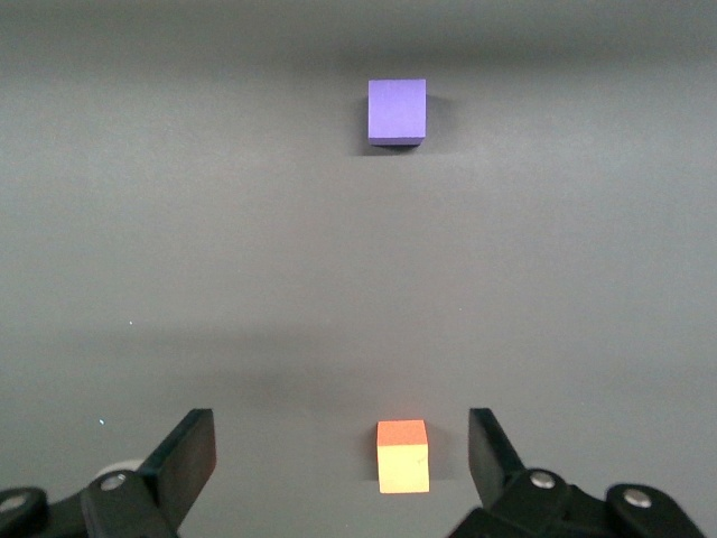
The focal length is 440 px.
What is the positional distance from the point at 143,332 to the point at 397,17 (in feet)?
1.654

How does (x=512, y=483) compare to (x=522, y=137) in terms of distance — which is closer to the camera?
(x=512, y=483)

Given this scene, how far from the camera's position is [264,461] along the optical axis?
59.0 cm

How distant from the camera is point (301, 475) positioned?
59.0cm

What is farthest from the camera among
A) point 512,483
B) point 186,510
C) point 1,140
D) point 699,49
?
point 1,140

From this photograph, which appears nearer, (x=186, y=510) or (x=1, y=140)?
(x=186, y=510)

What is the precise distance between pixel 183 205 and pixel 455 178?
339 mm

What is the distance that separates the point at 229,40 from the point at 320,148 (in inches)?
6.54

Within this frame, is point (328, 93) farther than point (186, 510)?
Yes

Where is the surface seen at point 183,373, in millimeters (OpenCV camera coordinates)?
(-238, 138, 576)

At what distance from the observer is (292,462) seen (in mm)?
587

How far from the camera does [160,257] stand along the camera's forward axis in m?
0.554

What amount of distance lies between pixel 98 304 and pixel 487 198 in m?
0.519

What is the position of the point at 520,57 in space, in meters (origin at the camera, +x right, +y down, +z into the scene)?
(0.184, -0.247, 0.498)

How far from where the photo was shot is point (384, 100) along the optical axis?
45.9 cm

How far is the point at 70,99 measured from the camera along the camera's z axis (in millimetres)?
530

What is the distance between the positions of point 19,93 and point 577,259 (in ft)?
2.354

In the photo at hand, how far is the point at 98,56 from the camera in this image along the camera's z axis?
0.521 meters

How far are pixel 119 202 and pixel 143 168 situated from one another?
5.5 cm

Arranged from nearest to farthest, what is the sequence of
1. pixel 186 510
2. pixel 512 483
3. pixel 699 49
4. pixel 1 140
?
pixel 512 483
pixel 186 510
pixel 699 49
pixel 1 140

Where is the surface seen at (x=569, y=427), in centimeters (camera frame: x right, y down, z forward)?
(27.1, 20.4, 56.0)

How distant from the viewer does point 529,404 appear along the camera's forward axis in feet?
1.831

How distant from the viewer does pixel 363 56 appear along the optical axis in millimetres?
507
